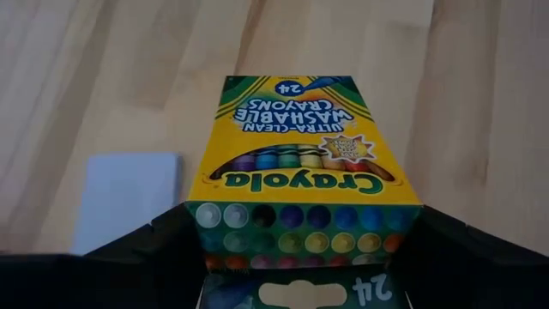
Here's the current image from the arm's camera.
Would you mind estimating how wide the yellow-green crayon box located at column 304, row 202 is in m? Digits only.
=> 0.071
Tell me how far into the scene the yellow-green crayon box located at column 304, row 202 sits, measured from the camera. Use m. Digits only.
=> 0.089
